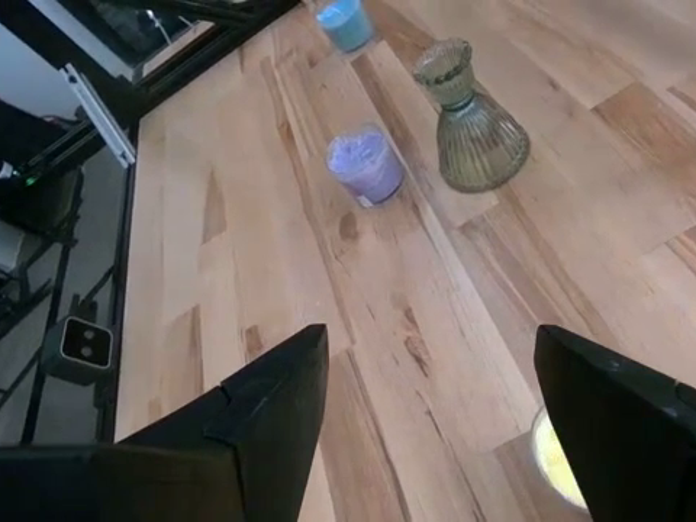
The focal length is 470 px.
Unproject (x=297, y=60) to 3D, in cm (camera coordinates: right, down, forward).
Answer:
(-5.9, -24.4, 57.8)

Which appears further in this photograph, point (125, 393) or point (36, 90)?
point (36, 90)

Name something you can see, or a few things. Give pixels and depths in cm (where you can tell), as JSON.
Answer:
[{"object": "smoky glass vase-shaped holder", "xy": [471, 123]}, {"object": "purple holder", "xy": [366, 168], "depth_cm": 35.2}]

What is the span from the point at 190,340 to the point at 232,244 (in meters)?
0.096

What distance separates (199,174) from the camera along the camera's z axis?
55.9cm

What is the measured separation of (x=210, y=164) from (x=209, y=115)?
104 mm

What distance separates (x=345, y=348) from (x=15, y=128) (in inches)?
137.65

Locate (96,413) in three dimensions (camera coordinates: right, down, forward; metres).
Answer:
(-0.215, 0.132, 0.426)

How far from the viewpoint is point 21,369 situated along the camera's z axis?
7.641ft

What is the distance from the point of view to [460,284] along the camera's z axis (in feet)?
0.992

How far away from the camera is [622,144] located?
0.290m

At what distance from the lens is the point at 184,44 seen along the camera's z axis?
76.9cm

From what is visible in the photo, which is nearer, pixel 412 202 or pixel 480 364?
pixel 480 364

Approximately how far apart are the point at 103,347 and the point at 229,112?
0.313m

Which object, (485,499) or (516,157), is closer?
(485,499)

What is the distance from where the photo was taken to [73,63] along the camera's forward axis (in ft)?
2.186

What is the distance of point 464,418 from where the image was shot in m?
0.258

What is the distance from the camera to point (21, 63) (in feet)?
10.698
